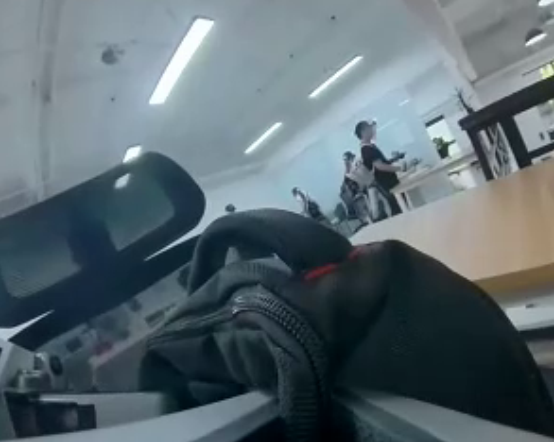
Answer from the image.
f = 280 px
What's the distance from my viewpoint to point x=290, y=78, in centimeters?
595.0
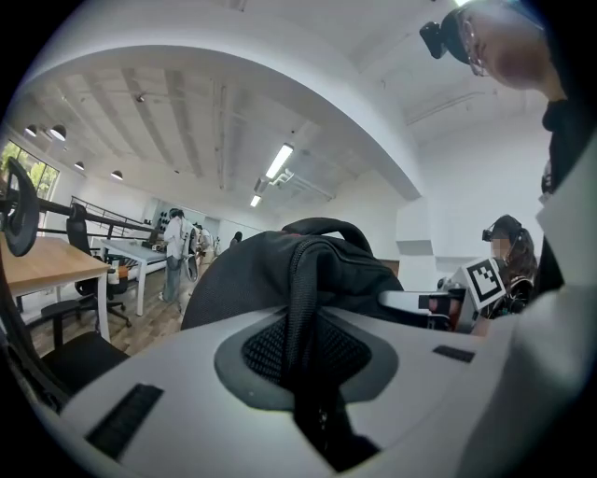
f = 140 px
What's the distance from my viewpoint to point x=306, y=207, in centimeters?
438.9
